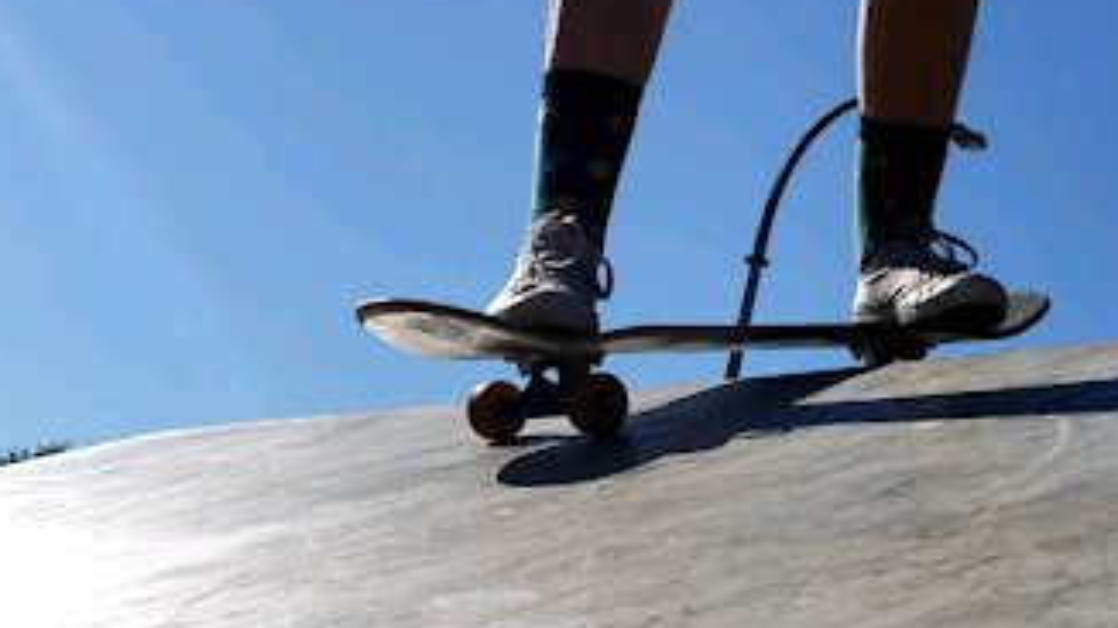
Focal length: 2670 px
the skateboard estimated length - 0.72 m
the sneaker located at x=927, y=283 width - 0.11 m
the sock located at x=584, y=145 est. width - 0.09 m
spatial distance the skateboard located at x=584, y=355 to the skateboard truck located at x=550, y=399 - 0.08 m
